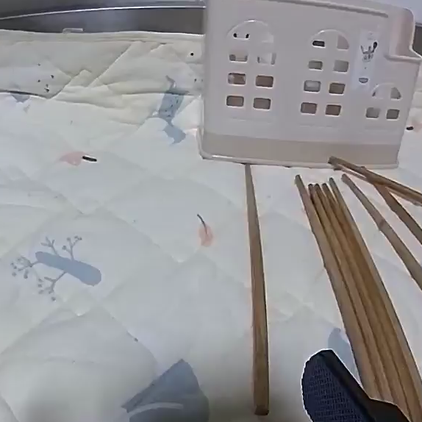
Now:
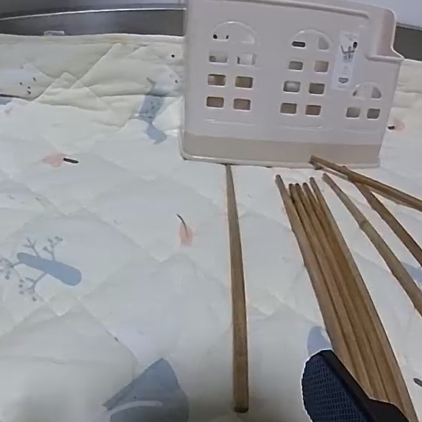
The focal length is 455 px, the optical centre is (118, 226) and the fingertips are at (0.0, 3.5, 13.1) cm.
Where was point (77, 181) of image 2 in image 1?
[96, 179]
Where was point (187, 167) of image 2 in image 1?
[207, 167]
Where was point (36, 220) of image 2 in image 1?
[54, 219]
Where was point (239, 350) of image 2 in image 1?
[260, 352]
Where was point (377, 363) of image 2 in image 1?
[396, 366]
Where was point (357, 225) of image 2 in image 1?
[376, 226]
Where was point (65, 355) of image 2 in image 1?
[83, 356]
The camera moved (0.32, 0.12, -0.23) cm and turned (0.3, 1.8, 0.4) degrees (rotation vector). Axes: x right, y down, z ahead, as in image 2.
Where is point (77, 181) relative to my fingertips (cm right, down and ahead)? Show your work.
In image 1: (96, 179)
Lens distortion: small
Without the rotation = (96, 179) rotated by (-0.3, -1.8, -0.4) degrees = (81, 182)
Disparity in x = 81 - 77 = 4 px, too small to triangulate
Estimated depth ≈ 36.6 cm
Right of the camera = (x - centre x) * depth / focal length = (77 - 118) * 36.6 / 455 = -3.3 cm
Down from the camera = (y - centre y) * depth / focal length = (181 - 226) * 36.6 / 455 = -3.6 cm
Offset = (right, down, depth) - fingertips = (-3.3, -3.6, 36.6) - (0.0, 3.5, 13.1) = (-3.3, -7.1, 23.5) cm
Between the fingers? no
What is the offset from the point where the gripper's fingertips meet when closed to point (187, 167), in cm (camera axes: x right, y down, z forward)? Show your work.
In image 1: (207, 167)
Lens distortion: small
Without the rotation = (207, 167) rotated by (-0.3, -1.8, -0.4) degrees = (192, 169)
Disparity in x = 192 - 187 = 5 px, too small to triangulate
Estimated depth ≈ 37.9 cm
Right of the camera = (x - centre x) * depth / focal length = (187 - 118) * 37.9 / 455 = 5.7 cm
Down from the camera = (y - centre y) * depth / focal length = (167 - 226) * 37.9 / 455 = -4.9 cm
Offset = (right, down, depth) - fingertips = (5.7, -4.9, 37.9) - (0.0, 3.5, 13.1) = (5.7, -8.4, 24.8) cm
Between the fingers? no
